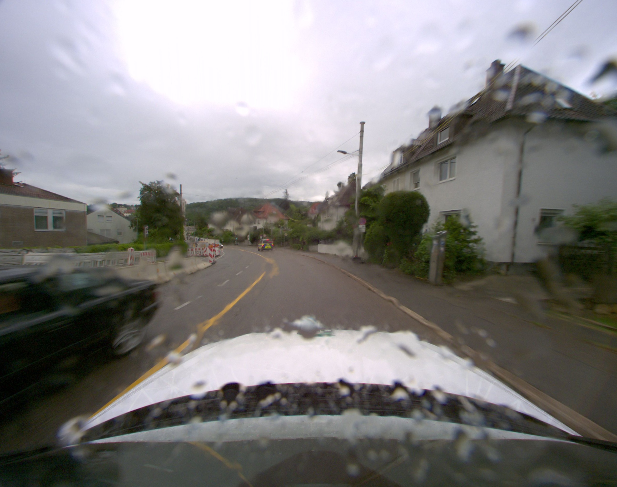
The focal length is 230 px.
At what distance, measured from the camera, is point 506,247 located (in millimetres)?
9241

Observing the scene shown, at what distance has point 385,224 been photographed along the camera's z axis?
36.3 feet

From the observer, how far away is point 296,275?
34.5ft

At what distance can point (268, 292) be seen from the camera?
23.1 feet

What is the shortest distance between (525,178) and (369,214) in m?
7.71

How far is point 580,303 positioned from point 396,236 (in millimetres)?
5849

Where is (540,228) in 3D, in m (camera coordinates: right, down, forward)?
(10.19, -0.61, 10.34)

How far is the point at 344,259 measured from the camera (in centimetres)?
1709

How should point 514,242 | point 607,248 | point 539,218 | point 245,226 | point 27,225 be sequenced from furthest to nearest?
point 245,226, point 27,225, point 539,218, point 514,242, point 607,248

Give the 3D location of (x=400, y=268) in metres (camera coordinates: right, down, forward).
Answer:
(4.14, 1.23, 10.89)

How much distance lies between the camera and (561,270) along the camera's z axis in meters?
8.84

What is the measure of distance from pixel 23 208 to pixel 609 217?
120 ft

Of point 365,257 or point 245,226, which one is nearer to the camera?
point 365,257

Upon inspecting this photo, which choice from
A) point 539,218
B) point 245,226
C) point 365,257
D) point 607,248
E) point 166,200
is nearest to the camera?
point 607,248

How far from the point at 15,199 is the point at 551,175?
35596 mm

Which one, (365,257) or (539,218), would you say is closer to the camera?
(539,218)

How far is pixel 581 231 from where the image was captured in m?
8.29

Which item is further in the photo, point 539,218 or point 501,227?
point 539,218

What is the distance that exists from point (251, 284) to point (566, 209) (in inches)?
510

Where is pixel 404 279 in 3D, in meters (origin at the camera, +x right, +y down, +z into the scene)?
(3.31, 1.33, 8.36)

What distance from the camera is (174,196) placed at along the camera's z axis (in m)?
52.9

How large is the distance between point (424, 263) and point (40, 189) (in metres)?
39.4

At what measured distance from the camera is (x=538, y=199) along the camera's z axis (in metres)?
9.24
